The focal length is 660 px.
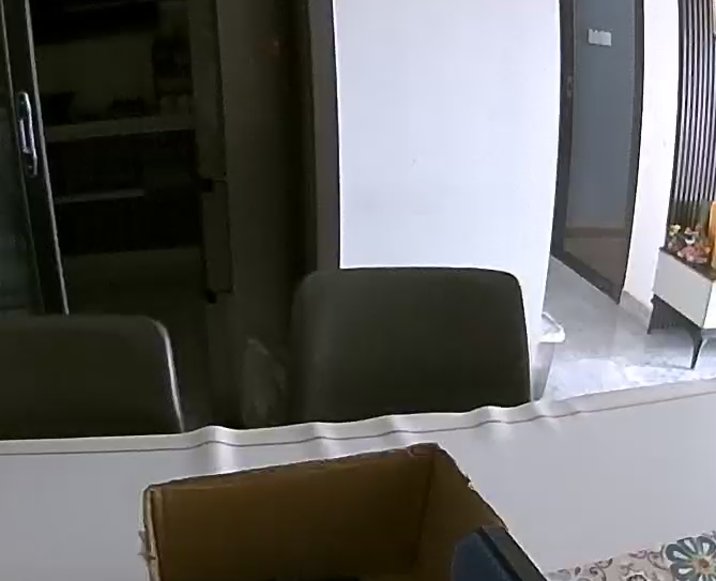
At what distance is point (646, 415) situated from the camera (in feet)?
2.836

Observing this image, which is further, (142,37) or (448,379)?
(142,37)

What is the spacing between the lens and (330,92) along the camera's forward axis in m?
1.498

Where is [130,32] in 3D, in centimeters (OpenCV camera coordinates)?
(-109.4, -134.9, 305.3)

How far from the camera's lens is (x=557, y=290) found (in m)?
3.425

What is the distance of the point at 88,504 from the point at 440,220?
1.239 meters

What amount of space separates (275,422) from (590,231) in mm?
2671

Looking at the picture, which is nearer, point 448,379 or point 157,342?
point 157,342

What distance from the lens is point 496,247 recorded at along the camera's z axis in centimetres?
176.4

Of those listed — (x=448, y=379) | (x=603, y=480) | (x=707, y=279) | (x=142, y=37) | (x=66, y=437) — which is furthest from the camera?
(x=142, y=37)

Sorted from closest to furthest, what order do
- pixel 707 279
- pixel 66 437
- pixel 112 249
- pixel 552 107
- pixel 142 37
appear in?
pixel 66 437
pixel 552 107
pixel 707 279
pixel 142 37
pixel 112 249

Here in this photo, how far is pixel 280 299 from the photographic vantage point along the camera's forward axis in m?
1.887

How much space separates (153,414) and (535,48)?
133.4cm

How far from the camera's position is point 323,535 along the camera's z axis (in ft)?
1.684

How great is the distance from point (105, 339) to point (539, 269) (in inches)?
52.64

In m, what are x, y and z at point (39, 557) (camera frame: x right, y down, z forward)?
(-0.303, 0.265, 0.551)

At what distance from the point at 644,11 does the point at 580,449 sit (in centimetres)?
268.4

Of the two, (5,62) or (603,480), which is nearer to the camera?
(603,480)

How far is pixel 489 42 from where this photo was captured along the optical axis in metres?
1.554

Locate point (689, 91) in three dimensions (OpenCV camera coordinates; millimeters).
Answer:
(1534, -884, 2597)

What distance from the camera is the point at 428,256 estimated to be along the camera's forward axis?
1.721 meters

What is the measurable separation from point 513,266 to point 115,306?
187.5 cm

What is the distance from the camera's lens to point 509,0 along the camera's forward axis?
5.013ft
